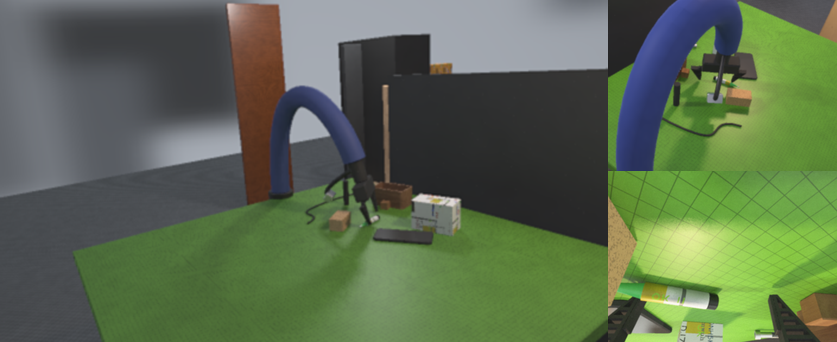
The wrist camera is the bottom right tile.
> I need to know which of the phone near (x=643, y=322) and the bolt near (x=764, y=335) is closer to the gripper fingertips.
Of the phone near (x=643, y=322) and the bolt near (x=764, y=335), the fingers are closer to the phone.
